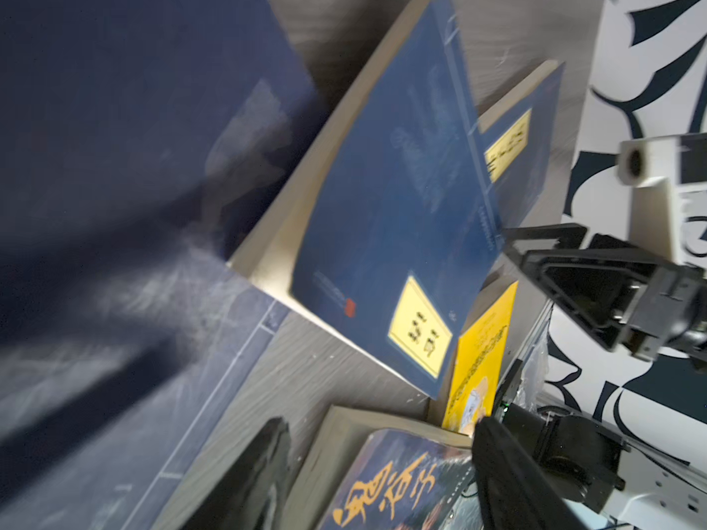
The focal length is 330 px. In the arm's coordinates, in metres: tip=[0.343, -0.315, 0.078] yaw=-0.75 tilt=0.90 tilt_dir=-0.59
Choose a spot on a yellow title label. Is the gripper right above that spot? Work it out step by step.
Yellow title label: at (418, 333)
Going straight down, the gripper lands at: (264, 361)
Gap right in the image: about 0.085 m
Gap up in the image: about -0.025 m (measured parallel to the ground, though from here the point appears above the landing spot)
Image right, in the arm's axes = (cos(yaw), sin(yaw)) = (cos(-0.75), sin(-0.75)) = (0.732, -0.682)
Image up, in the arm's axes = (-sin(yaw), cos(yaw)) = (0.682, 0.732)
Move = gap right * image right + gap up * image up = 0.085 * (0.732, -0.682) + (-0.025) * (0.682, 0.732) = (0.045, -0.076) m
Goal = tip + move = (0.343, -0.315) + (0.045, -0.076) = (0.388, -0.391) m
Distance to move = sqrt(0.045^2 + (-0.076)^2) = 0.088 m
Lined up (within 0.02 m)? 0.088 >= 0.02, so no
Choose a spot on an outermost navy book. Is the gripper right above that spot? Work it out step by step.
Outermost navy book: at (109, 111)
Going straight down, the gripper lands at: (264, 361)
Gap right in the image: about -0.032 m
Gap up in the image: about 0.081 m
Image right, in the arm's axes = (cos(yaw), sin(yaw)) = (cos(-0.75), sin(-0.75)) = (0.732, -0.682)
Image up, in the arm's axes = (-sin(yaw), cos(yaw)) = (0.682, 0.732)
Move = gap right * image right + gap up * image up = -0.032 * (0.732, -0.682) + 0.081 * (0.682, 0.732) = (0.032, 0.081) m
Goal = tip + move = (0.343, -0.315) + (0.032, 0.081) = (0.375, -0.234) m
Distance to move = sqrt(0.032^2 + 0.081^2) = 0.087 m
Lined up (within 0.02 m)? 0.087 >= 0.02, so no
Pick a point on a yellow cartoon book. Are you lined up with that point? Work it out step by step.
Yellow cartoon book: at (458, 408)
Going straight down, the gripper lands at: (264, 361)
Gap right in the image: about 0.184 m
Gap up in the image: about -0.155 m
Image right, in the arm's axes = (cos(yaw), sin(yaw)) = (cos(-0.75), sin(-0.75)) = (0.732, -0.682)
Image up, in the arm's axes = (-sin(yaw), cos(yaw)) = (0.682, 0.732)
Move = gap right * image right + gap up * image up = 0.184 * (0.732, -0.682) + (-0.155) * (0.682, 0.732) = (0.029, -0.239) m
Goal = tip + move = (0.343, -0.315) + (0.029, -0.239) = (0.372, -0.554) m
Distance to move = sqrt(0.029^2 + (-0.239)^2) = 0.241 m
Lined up (within 0.02 m)? 0.241 >= 0.02, so no
